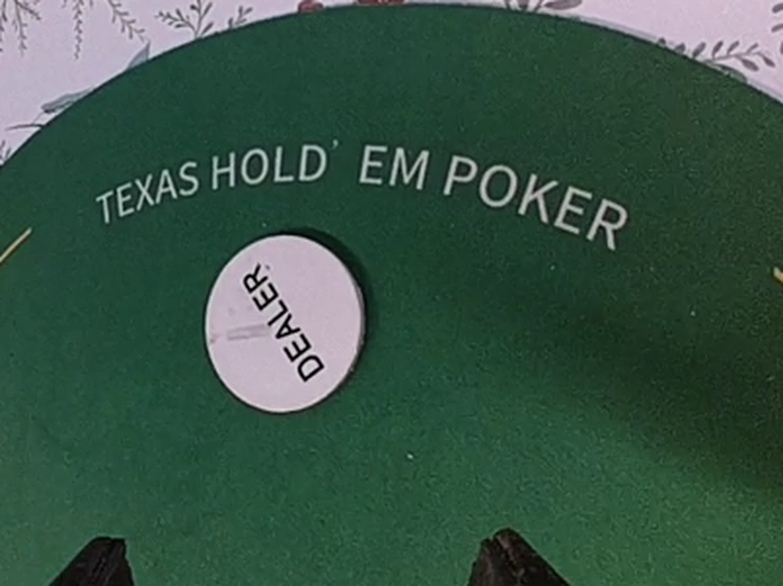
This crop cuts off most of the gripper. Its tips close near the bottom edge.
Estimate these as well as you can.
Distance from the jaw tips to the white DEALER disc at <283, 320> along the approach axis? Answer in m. Around 0.086 m to go.
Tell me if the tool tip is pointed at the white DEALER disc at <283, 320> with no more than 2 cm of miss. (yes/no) Yes
